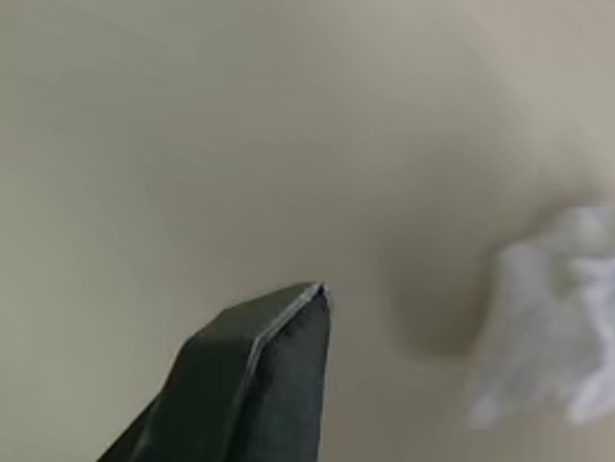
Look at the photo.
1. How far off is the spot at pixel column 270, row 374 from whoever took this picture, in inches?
3.0 inches, roughly.
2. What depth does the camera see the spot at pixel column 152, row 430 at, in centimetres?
Looks like 7.1 centimetres.
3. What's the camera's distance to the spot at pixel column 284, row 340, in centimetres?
Looks like 8.2 centimetres.
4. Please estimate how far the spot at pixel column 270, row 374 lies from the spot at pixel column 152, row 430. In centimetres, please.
About 1.1 centimetres, straight-line.
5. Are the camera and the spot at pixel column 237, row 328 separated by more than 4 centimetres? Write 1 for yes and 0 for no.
1
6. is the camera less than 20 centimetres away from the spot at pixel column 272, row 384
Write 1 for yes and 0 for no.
1
